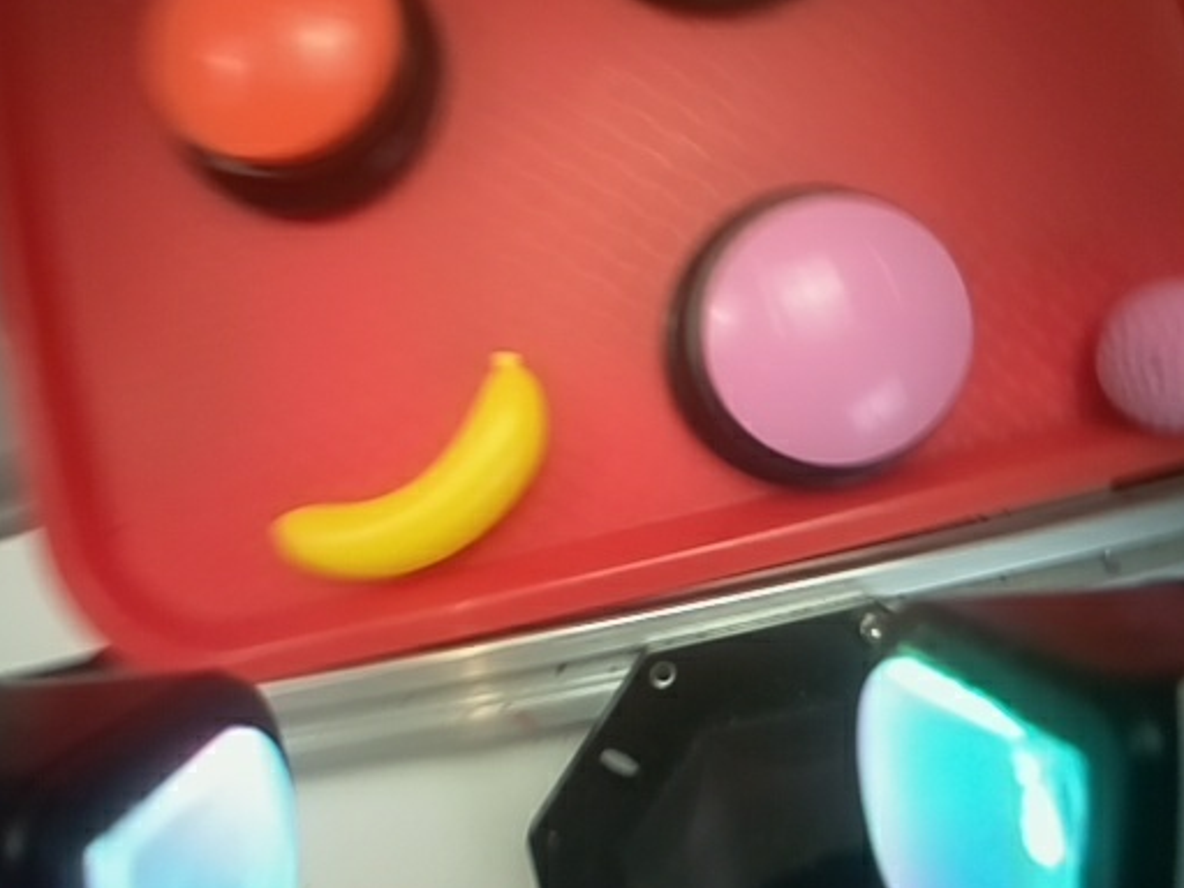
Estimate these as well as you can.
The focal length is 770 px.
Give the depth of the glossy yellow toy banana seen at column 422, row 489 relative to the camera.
21.6 centimetres
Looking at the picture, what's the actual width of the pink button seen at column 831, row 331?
7.4 centimetres
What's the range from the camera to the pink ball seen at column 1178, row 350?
20.1 centimetres
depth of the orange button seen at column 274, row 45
19.9 centimetres
